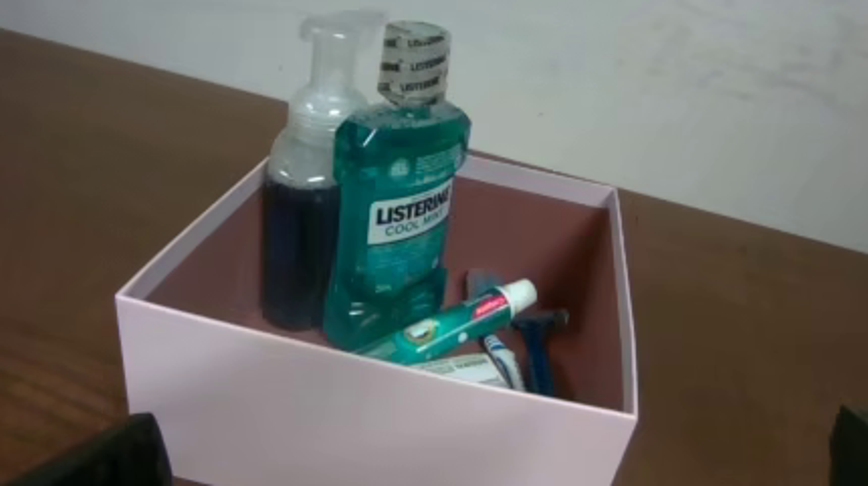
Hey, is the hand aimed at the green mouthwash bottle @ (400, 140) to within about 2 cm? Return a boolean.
False
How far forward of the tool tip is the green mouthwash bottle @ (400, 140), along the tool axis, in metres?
~0.22 m.
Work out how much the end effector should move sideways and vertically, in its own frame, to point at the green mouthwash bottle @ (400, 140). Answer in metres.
Left: 0.04 m and down: 0.03 m.
